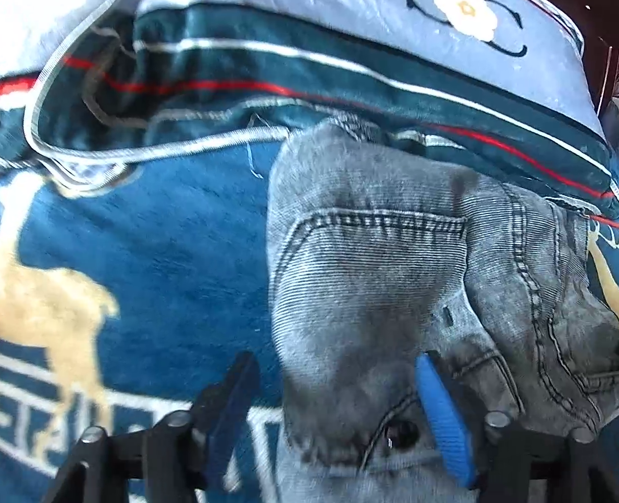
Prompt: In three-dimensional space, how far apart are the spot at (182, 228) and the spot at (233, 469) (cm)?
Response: 14.7

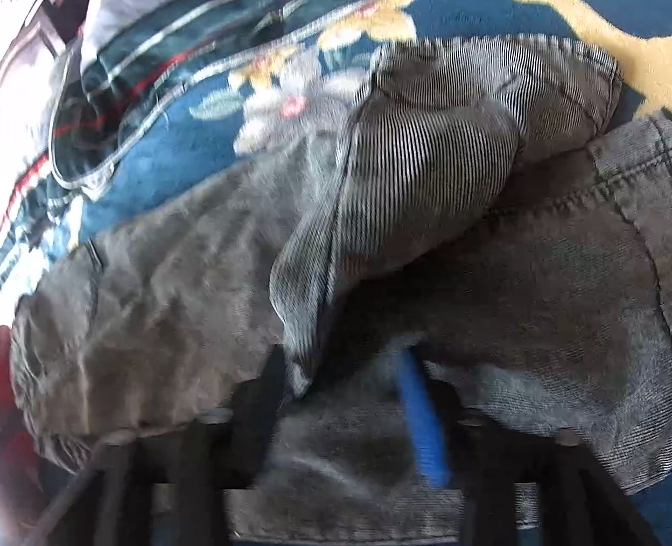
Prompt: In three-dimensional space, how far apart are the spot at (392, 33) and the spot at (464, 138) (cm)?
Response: 15.8

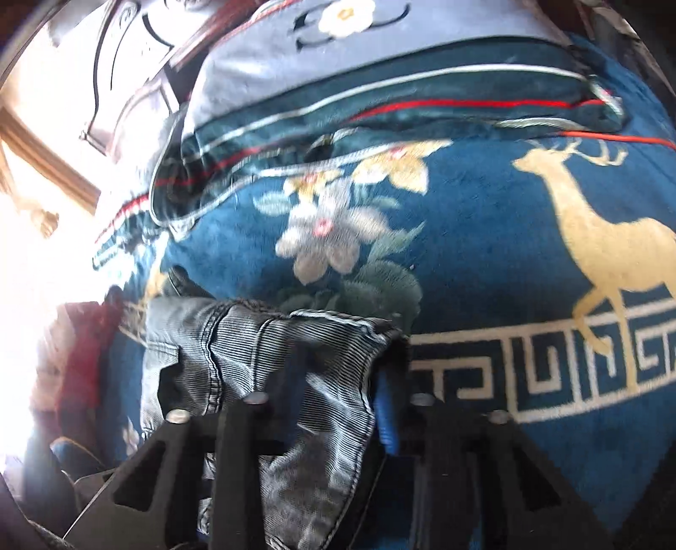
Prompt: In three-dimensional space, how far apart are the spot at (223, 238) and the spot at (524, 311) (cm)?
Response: 34.1

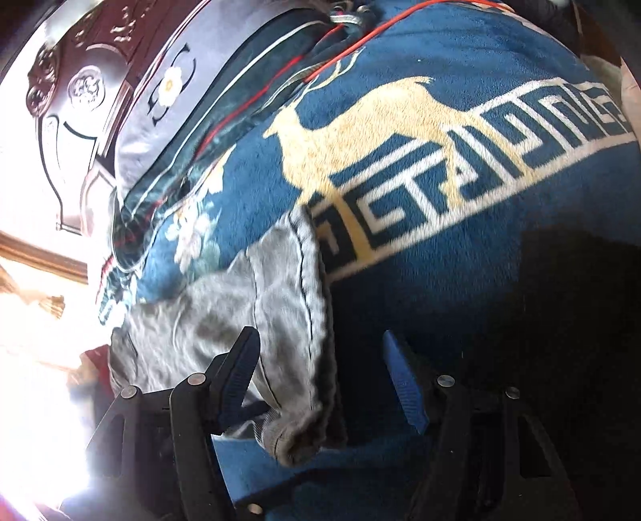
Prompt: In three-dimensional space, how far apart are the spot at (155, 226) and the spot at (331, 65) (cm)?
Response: 45.4

